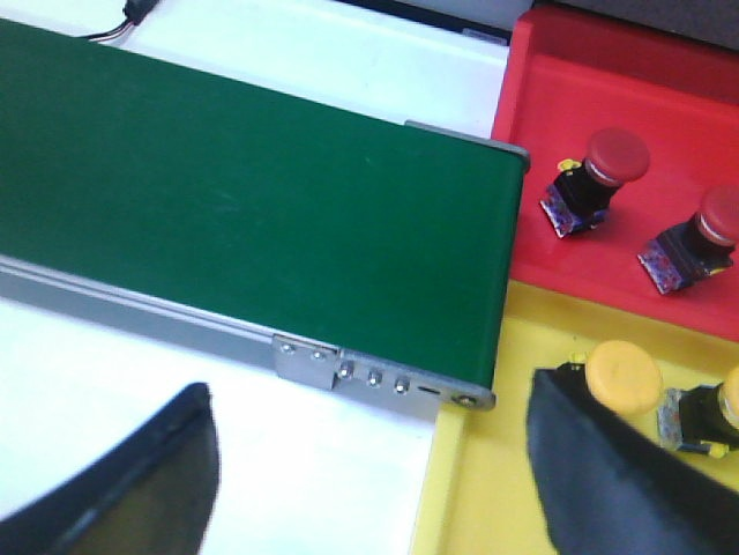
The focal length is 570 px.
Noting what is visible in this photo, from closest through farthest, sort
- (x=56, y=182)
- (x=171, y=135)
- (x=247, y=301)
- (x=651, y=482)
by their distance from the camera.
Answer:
1. (x=651, y=482)
2. (x=247, y=301)
3. (x=56, y=182)
4. (x=171, y=135)

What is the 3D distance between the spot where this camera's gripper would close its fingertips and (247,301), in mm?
181

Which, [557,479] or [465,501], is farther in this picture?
[465,501]

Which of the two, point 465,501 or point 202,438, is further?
point 465,501

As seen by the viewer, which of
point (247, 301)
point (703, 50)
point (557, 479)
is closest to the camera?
point (557, 479)

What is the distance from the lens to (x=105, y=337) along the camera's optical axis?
343mm

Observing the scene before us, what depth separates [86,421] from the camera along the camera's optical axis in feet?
1.050

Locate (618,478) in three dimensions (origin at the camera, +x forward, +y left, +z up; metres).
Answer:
(0.078, -0.034, -0.029)

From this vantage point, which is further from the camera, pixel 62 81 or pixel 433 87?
pixel 433 87

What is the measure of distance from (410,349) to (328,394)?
0.266 feet

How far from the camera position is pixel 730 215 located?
1.077 ft

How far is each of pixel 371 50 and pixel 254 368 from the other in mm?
279

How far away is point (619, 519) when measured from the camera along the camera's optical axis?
7.7 centimetres

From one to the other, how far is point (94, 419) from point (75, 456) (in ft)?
0.067

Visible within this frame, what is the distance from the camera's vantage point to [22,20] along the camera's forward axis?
17.79 inches

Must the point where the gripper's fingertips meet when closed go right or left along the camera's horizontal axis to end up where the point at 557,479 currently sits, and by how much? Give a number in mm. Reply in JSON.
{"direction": "right", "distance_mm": 30}

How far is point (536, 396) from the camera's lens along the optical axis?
4.19 inches

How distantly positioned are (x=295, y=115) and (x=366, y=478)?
0.702 ft

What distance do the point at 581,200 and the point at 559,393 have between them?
30.1 centimetres

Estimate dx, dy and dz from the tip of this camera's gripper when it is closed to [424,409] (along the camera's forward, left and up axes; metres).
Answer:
(0.220, -0.032, -0.054)

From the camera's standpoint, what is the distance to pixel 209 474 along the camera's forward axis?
10.6cm

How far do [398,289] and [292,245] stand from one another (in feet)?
0.201

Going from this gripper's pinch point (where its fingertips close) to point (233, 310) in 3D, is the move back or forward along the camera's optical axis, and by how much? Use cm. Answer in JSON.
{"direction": "forward", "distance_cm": 16.7}

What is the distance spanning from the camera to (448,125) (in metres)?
0.439

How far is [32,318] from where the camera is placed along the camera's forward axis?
13.55 inches

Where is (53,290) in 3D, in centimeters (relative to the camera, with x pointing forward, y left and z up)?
(33.2, 18.0, -1.5)

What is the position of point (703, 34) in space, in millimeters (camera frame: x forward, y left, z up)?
(425, -251, 171)
